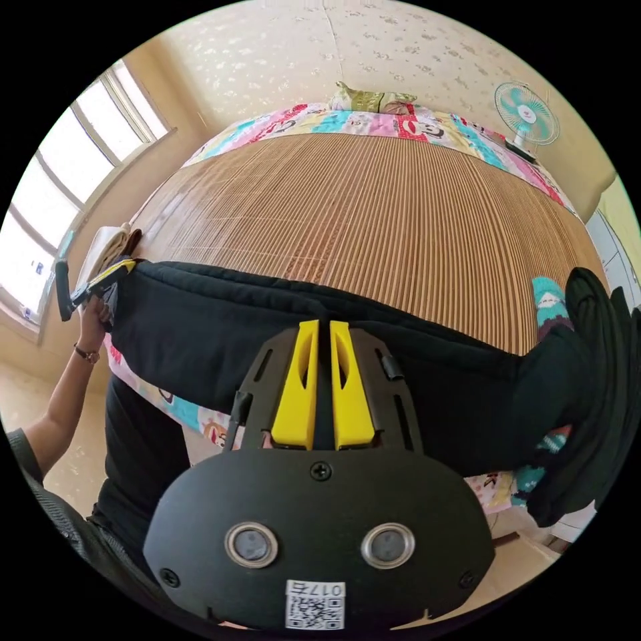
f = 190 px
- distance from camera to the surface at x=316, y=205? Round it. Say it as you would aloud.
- thirty centimetres
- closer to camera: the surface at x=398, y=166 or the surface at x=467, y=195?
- the surface at x=467, y=195
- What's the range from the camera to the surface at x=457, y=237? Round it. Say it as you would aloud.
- twenty-four centimetres
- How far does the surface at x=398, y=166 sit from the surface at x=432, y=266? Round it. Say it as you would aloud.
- thirty centimetres
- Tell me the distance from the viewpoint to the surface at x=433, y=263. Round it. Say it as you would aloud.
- twenty-three centimetres
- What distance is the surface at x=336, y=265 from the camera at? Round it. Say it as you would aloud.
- twenty-five centimetres
